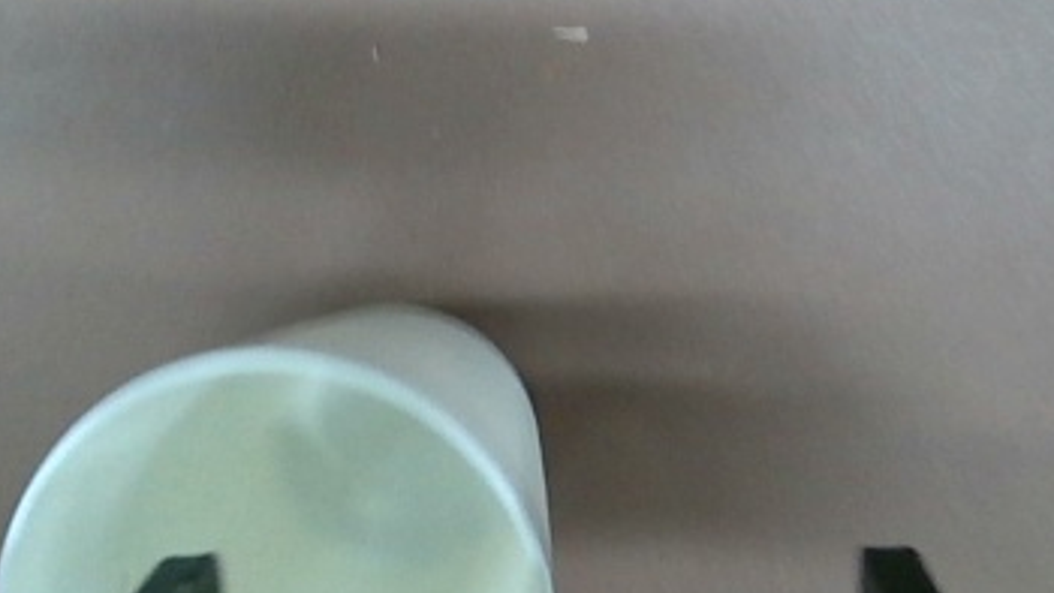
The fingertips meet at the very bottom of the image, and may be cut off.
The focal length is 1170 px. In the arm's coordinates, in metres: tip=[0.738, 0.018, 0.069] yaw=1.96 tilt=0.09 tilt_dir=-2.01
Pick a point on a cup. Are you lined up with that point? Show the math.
Cup: at (347, 456)
Where the gripper would land: (584, 435)
Gap right in the image ≈ -0.049 m
Gap up in the image ≈ -0.005 m
Image right, in the arm's axes = (cos(yaw), sin(yaw)) = (cos(1.96), sin(1.96)) = (-0.379, 0.925)
Image up, in the arm's axes = (-sin(yaw), cos(yaw)) = (-0.925, -0.379)
Move = gap right · image right + gap up · image up = -0.049 · (-0.379, 0.925) + (-0.005) · (-0.925, -0.379) = (0.023, -0.043) m
New position = tip + move = (0.738, 0.018) + (0.023, -0.043) = (0.761, -0.025) m
Length of the move = √(0.023² + (-0.043)²) = 0.049 m
Lined up (within 0.02 m)? 0.049 ≥ 0.02, so no
